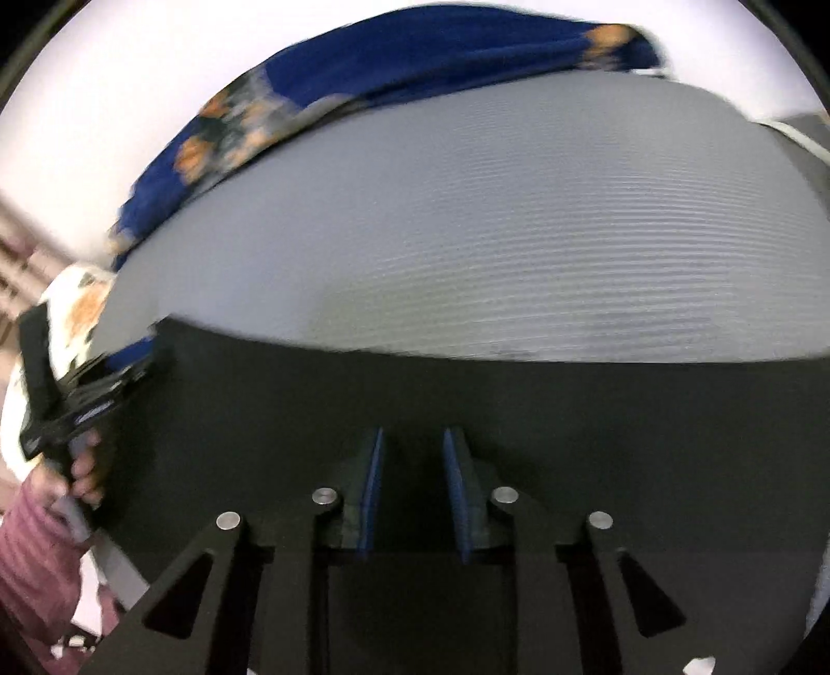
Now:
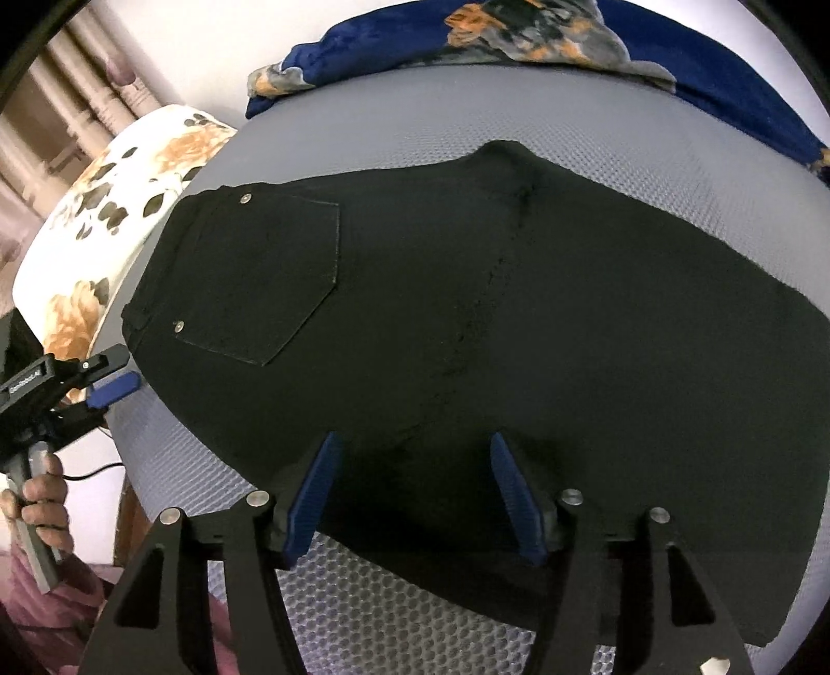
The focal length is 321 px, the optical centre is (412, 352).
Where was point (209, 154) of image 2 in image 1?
[98, 313]
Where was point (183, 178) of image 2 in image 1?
[86, 339]
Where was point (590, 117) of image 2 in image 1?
[243, 222]
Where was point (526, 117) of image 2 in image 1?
[205, 253]
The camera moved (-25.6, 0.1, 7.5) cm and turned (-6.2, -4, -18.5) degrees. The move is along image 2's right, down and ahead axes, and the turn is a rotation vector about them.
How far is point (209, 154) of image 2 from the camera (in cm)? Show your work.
Same point in image 1: (98, 313)
Lens distortion: too large to triangulate
Estimated depth ≈ 42.9 cm
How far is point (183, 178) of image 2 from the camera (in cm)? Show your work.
Same point in image 1: (86, 339)
Lens distortion: too large to triangulate
Estimated depth ≈ 39.7 cm
